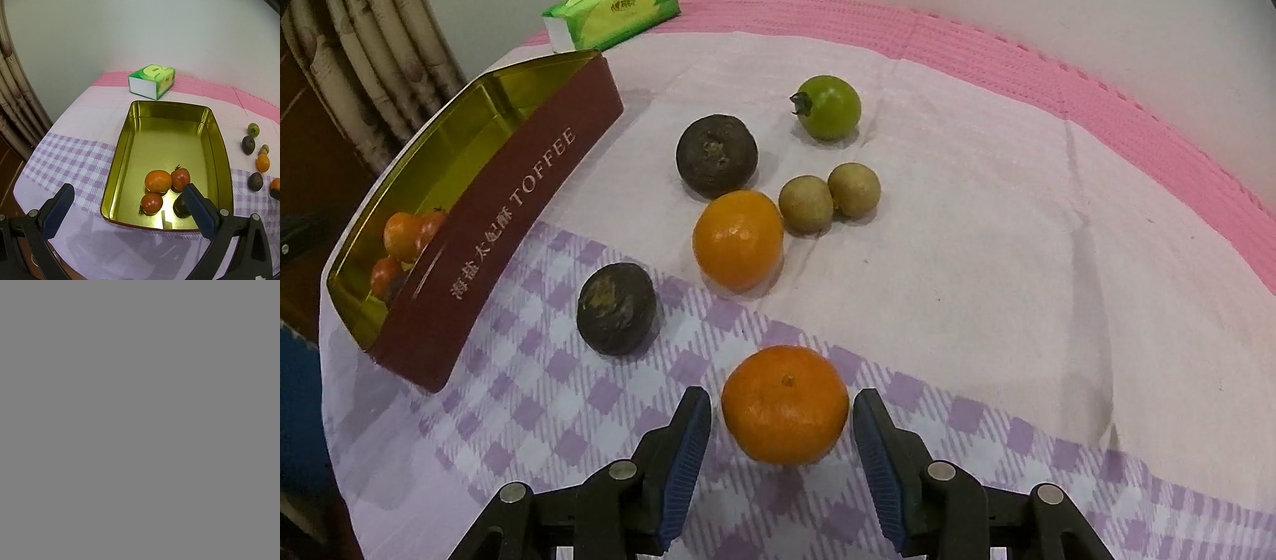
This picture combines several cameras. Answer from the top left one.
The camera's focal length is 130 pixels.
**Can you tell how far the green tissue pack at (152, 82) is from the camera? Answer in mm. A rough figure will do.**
Roughly 327 millimeters

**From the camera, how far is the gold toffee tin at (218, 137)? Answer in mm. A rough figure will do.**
Roughly 213 millimeters

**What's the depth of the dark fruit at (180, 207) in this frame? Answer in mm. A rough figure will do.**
Roughly 169 millimeters

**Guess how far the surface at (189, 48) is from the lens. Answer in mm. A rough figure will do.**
Roughly 383 millimeters

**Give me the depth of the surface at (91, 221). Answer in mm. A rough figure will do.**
Roughly 168 millimeters

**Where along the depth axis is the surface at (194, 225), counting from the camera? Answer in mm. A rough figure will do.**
Roughly 159 millimeters

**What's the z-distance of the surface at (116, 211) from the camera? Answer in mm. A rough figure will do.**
Roughly 178 millimeters

